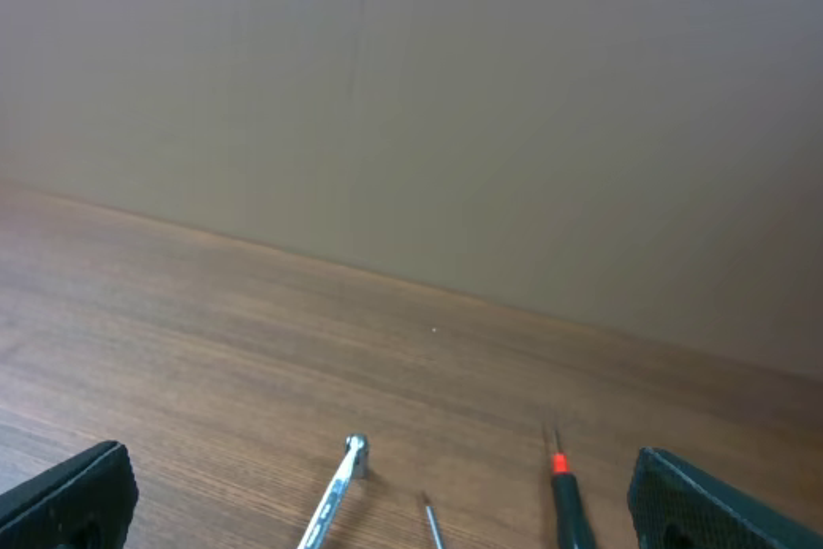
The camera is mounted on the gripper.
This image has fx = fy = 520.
In its own camera frame, must the tool tip rise or drop to point straight at the red-and-black screwdriver at <578, 546>? Reply in plain English.
=> For pointing at the red-and-black screwdriver at <578, 546>, the required shift in the wrist image is down.
How much farther forward along the gripper's axis is the red-and-black screwdriver at <578, 546> than the fingertips? Reply in plain English.
=> Measured along the approach axis, the fingertips are short of the red-and-black screwdriver at <578, 546> by 139 millimetres.
If the gripper were to line up with the red-and-black screwdriver at <578, 546>, would it shift left or right? Reply in plain English.
=> The red-and-black screwdriver at <578, 546> lies to the gripper's right.
